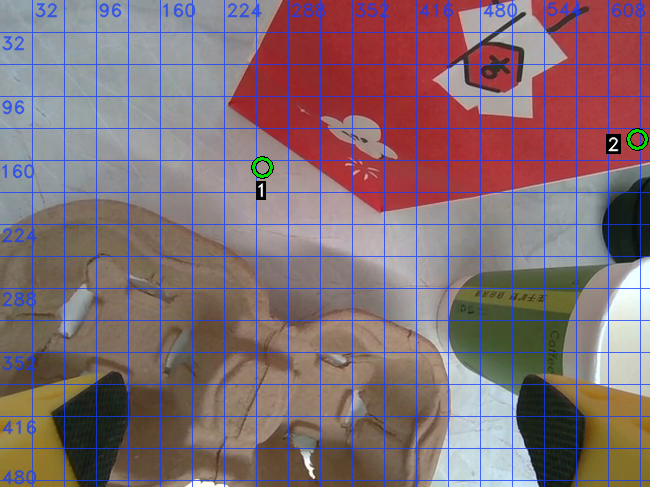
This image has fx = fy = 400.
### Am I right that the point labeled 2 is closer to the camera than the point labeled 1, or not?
yes

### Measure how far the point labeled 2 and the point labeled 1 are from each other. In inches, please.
6.3

